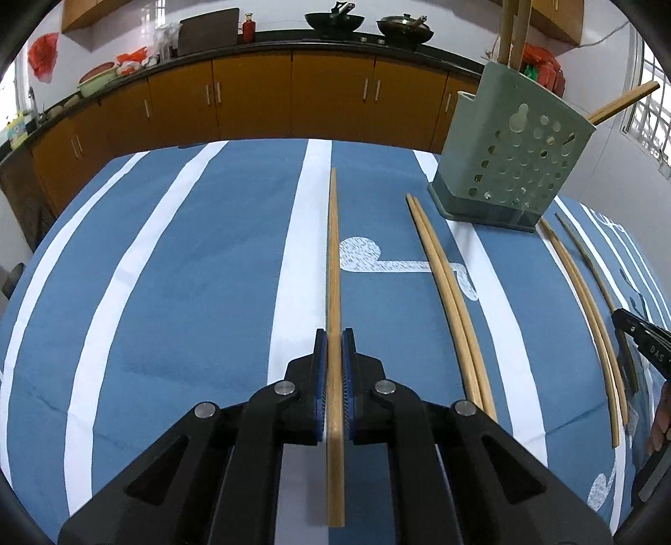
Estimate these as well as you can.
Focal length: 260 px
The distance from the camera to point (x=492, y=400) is 108 millimeters.
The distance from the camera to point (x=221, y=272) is 154 millimeters.
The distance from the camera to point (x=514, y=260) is 189 millimeters.
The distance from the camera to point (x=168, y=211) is 189 millimeters.
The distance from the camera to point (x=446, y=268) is 166 millimeters.
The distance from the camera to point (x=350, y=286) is 157 millimeters.
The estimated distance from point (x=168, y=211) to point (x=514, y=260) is 307 millimeters.
